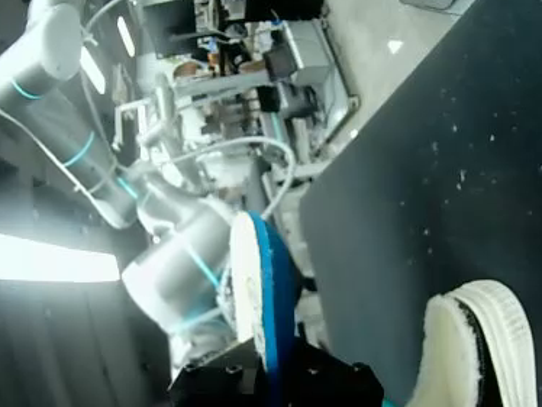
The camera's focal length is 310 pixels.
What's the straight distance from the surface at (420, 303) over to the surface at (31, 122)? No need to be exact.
About 640 millimeters
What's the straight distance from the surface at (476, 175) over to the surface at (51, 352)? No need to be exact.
About 3625 millimeters
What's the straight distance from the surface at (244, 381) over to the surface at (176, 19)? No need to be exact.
About 2244 millimeters
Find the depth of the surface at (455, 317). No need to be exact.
About 163 millimeters
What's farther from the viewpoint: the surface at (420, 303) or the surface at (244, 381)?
The surface at (420, 303)
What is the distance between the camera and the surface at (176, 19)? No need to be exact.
About 1766 millimeters
